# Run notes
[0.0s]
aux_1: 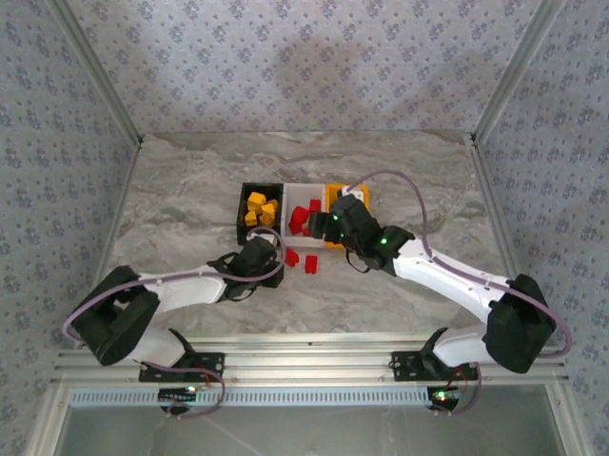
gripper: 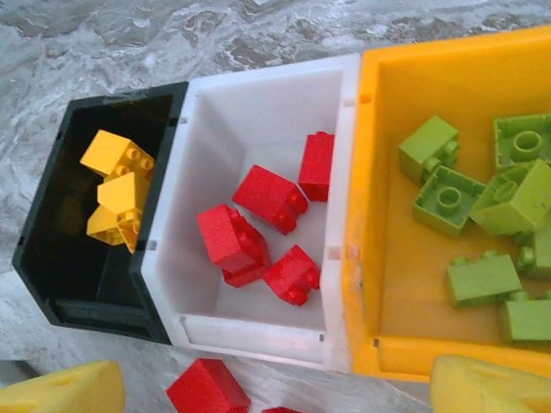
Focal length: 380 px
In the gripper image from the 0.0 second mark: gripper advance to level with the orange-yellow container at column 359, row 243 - 9 cm.
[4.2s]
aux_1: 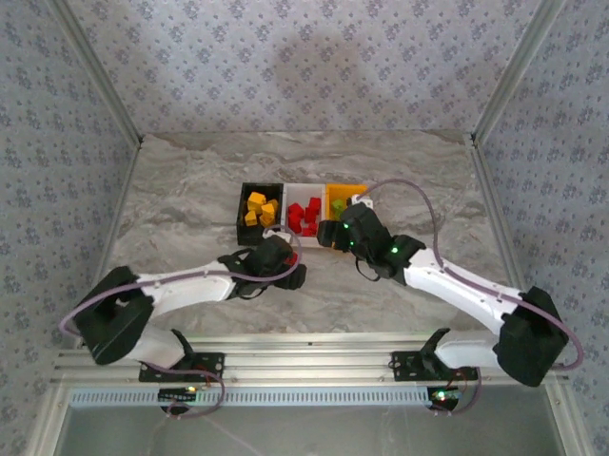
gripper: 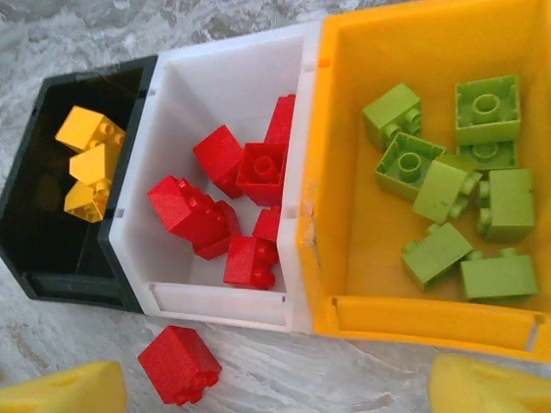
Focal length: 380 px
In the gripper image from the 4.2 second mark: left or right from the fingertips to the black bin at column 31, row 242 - Left.
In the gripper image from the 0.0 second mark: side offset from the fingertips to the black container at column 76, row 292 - 16 cm left.
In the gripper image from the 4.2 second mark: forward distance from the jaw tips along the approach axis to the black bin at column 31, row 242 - 20 cm.
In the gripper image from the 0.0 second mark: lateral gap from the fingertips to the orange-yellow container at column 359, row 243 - 4 cm right.
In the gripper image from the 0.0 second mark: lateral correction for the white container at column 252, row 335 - Left.
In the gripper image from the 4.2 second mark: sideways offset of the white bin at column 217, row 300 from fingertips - 3 cm left.
